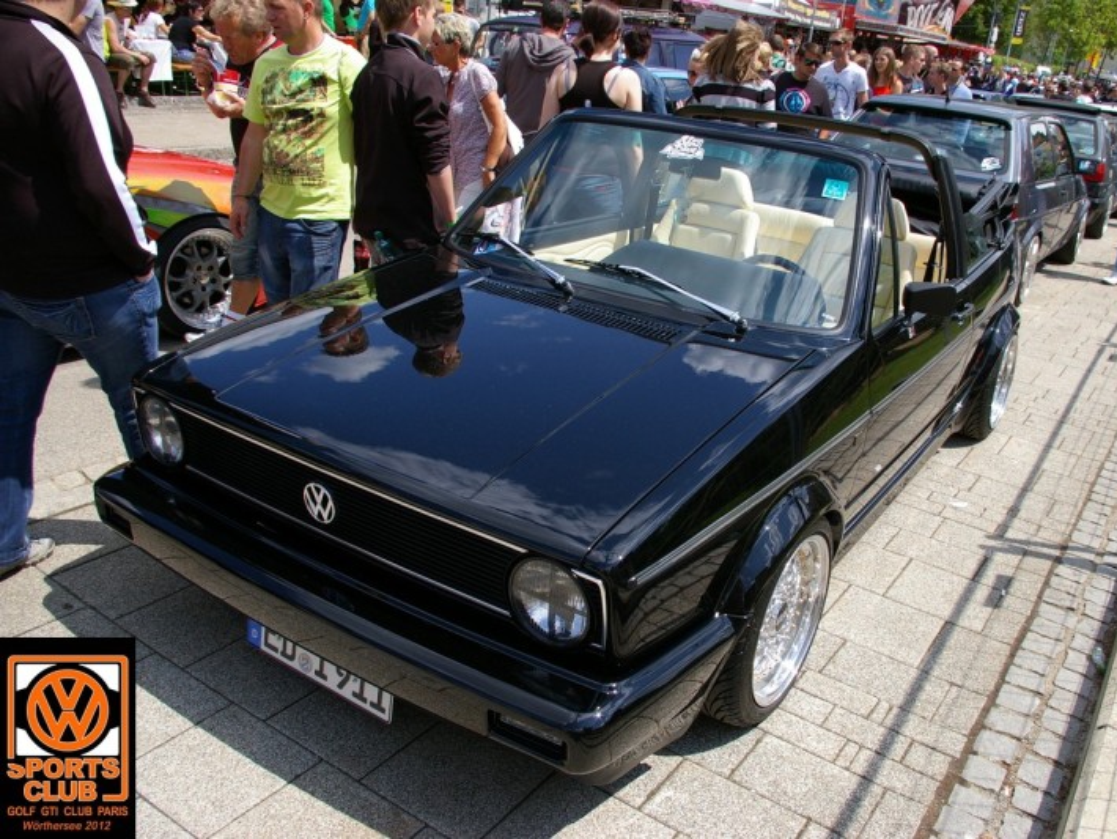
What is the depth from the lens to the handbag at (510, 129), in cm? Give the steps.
Opposite edges: (499, 98), (501, 167)
Real span across the line of sight ≈ 32.2 cm
Span in the image = √((501 - 499)² + (167 - 98)²) = 69 px
Focal length ≈ 940 px
Depth = focal length × real span / span in the image = 940 × 32.2 / 69 = 438.7 cm
